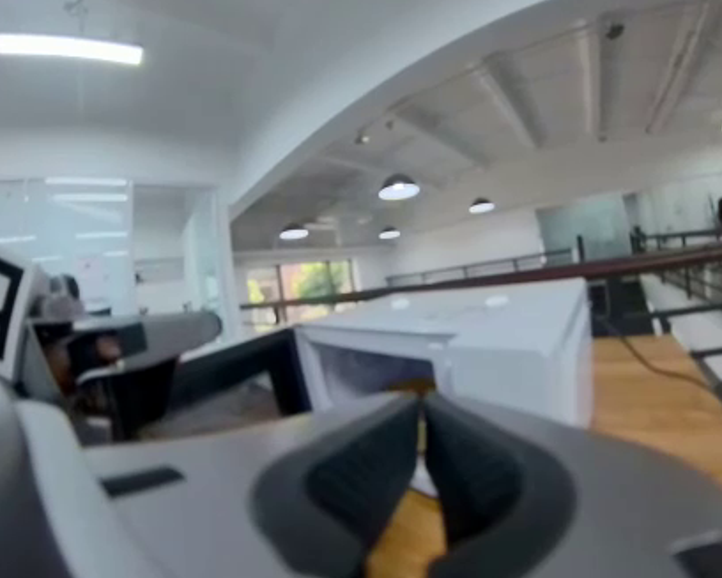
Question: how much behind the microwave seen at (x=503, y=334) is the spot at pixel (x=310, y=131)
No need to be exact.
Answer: about 5 feet

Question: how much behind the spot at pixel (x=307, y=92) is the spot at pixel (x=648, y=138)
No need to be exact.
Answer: about 4 feet

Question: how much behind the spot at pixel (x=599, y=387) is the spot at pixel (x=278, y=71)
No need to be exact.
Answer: about 6 feet

